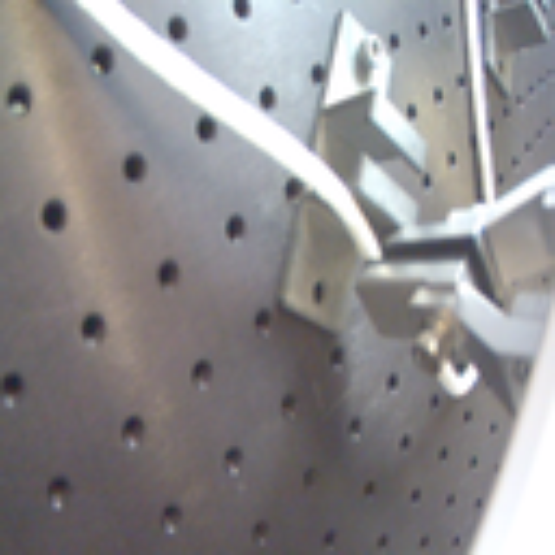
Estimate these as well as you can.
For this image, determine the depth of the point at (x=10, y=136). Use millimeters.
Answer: 97 mm
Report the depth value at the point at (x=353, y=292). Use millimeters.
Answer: 168 mm
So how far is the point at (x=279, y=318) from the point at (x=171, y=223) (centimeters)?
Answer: 4.4 cm
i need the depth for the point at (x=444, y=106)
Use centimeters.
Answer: 20.4 cm
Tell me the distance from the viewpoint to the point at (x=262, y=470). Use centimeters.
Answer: 14.4 cm
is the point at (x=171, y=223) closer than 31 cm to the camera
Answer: yes
